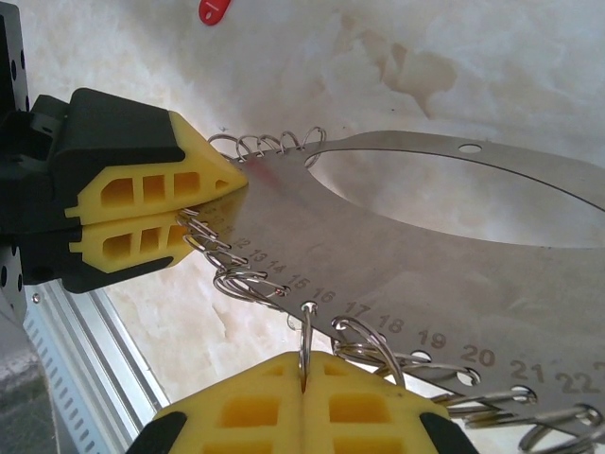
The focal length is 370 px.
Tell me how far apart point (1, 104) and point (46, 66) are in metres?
0.29

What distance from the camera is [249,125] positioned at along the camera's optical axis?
0.792 feet

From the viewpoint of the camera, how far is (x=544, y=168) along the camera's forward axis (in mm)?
168

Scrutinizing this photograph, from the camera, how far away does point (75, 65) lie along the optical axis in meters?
0.32

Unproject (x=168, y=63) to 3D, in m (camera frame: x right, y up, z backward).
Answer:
(-0.099, 0.123, -0.272)

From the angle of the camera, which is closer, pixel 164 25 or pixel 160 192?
pixel 160 192

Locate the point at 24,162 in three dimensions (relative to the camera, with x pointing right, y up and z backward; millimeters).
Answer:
(-78, 19, -103)

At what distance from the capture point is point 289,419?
0.06 m

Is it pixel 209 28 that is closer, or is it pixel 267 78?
pixel 267 78

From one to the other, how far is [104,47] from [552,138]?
32.9 centimetres

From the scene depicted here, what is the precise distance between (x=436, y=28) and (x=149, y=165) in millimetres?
158

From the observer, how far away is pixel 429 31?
0.19 meters

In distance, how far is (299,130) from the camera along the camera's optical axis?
225mm

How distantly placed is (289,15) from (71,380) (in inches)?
14.00

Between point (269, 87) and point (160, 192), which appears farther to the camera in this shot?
point (269, 87)

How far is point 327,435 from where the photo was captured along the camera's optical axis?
57 millimetres

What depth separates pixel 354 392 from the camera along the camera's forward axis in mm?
70

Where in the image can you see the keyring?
(371, 337)
